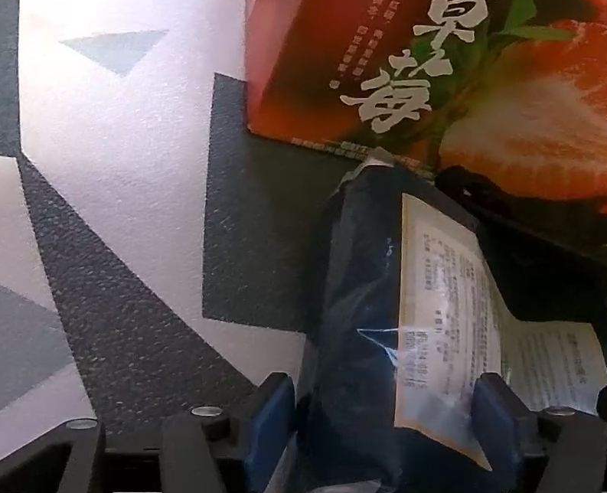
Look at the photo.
[INFO] dist the dark blue plastic package at x=390, y=348 to the red strawberry box at x=497, y=57: 15.4cm
[INFO] dist the spot at x=252, y=474 to the spot at x=127, y=340: 9.1cm
[INFO] dist the spot at x=89, y=89 to the spot at x=244, y=275: 11.7cm
[INFO] dist the spot at x=470, y=358 to the spot at x=303, y=321: 7.1cm
[INFO] farther object (the red strawberry box at x=497, y=57 | the dark blue plastic package at x=390, y=348): The red strawberry box
[INFO] the spot at x=395, y=9 distance to camera: 21.4cm
[INFO] the spot at x=127, y=340 depth: 17.6cm
